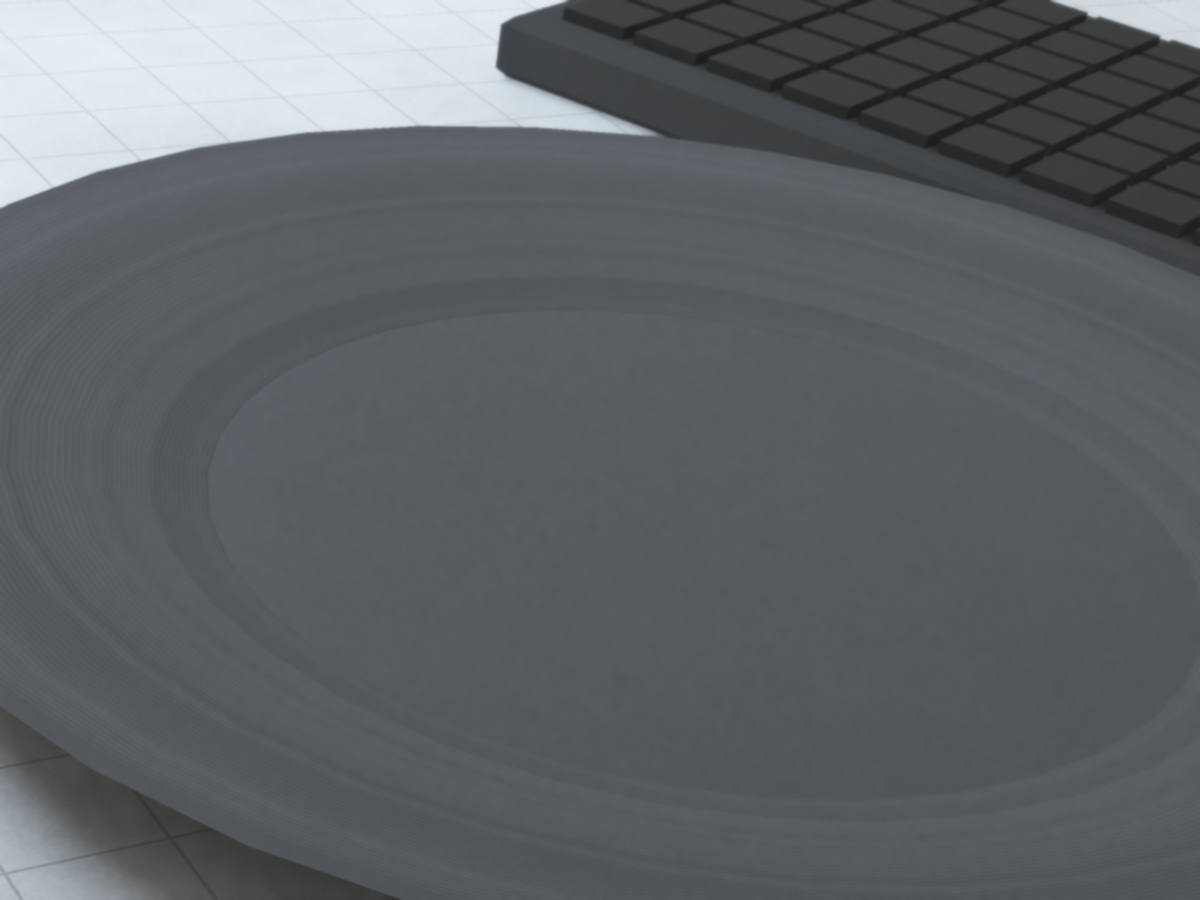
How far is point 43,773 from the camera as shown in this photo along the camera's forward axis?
0.367m

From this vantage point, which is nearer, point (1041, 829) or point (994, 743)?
point (1041, 829)

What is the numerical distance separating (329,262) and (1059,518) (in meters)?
0.135

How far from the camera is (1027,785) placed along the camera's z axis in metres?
0.387

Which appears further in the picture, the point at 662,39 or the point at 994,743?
the point at 662,39

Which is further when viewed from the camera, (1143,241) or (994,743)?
(1143,241)

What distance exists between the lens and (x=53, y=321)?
0.458 meters

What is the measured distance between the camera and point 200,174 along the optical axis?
513mm

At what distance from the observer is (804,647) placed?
0.414m

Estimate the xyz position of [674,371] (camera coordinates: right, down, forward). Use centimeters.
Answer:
(1.3, -1.4, 49.3)

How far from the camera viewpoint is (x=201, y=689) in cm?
36.7

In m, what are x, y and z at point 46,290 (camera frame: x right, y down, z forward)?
(-0.090, -0.026, 0.465)

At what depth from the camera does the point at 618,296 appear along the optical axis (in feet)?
1.693

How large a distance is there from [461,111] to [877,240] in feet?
0.366

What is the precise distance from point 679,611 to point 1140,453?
106 millimetres

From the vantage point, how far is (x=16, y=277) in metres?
0.466

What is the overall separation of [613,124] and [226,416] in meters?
0.181

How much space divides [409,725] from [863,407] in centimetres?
14.1

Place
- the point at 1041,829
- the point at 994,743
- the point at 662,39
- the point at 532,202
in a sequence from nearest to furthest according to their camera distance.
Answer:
the point at 1041,829
the point at 994,743
the point at 532,202
the point at 662,39

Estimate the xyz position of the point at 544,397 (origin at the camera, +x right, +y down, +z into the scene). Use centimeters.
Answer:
(-0.9, -0.9, 47.7)

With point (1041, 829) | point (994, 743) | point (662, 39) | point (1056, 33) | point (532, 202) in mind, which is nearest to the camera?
point (1041, 829)

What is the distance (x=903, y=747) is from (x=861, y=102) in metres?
0.231

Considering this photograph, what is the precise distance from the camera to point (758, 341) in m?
0.510
